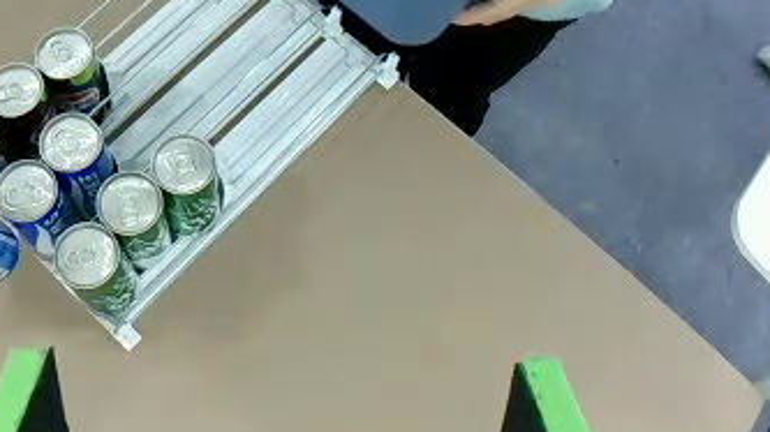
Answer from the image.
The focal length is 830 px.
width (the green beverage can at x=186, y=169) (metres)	0.04
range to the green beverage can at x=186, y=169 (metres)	0.65
